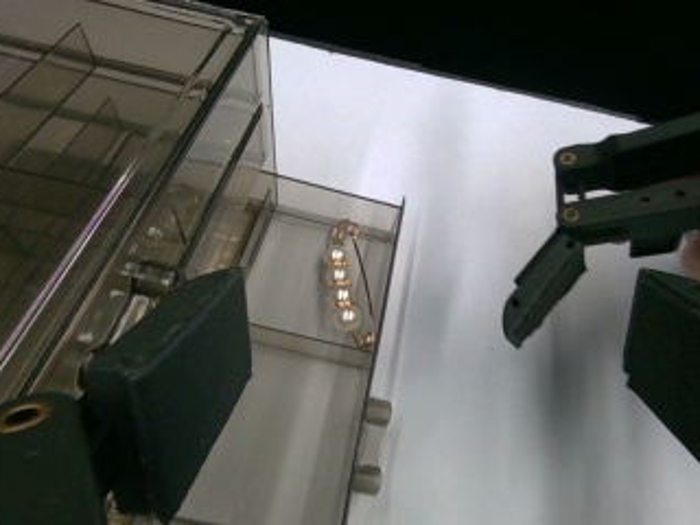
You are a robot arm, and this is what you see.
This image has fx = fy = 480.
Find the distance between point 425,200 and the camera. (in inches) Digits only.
10.6
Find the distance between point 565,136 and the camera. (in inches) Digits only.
12.2
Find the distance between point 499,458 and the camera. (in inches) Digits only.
7.7
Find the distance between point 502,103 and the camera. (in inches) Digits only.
12.6
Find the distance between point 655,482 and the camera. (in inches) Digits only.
7.6
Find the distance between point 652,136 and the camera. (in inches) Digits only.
5.7
